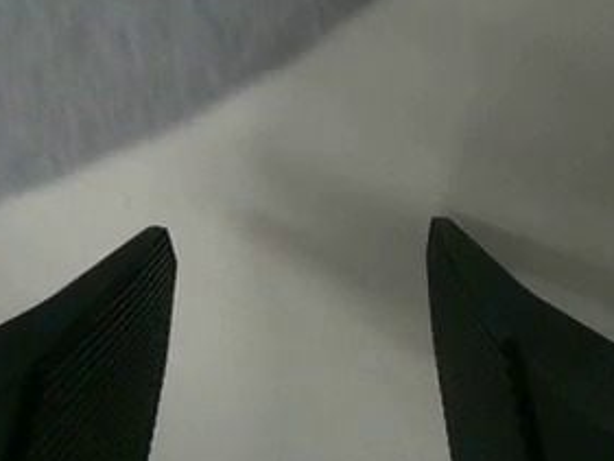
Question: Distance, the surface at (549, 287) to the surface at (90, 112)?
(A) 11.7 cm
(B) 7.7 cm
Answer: A

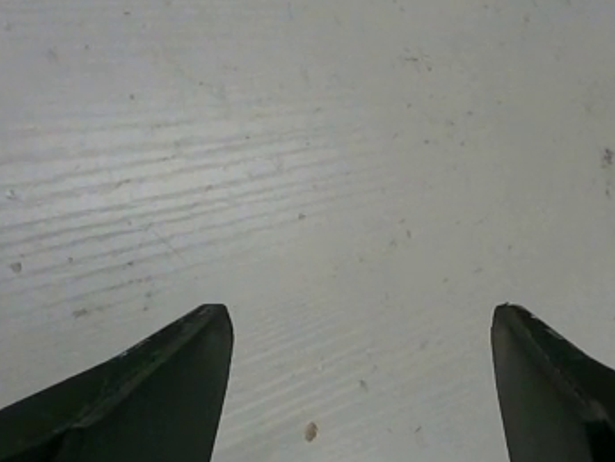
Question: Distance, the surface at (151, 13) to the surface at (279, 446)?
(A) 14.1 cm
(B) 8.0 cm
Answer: A

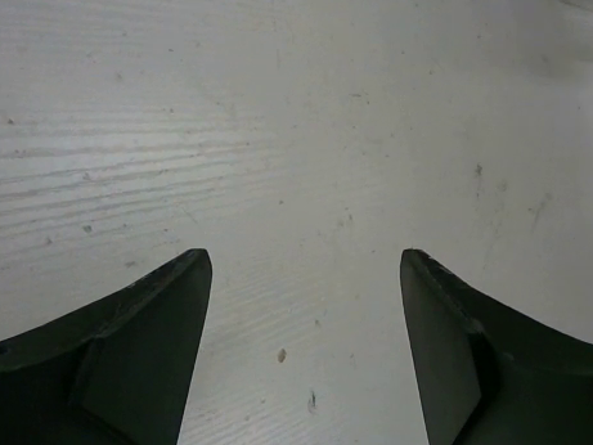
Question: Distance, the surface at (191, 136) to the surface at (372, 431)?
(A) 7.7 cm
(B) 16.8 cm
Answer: B

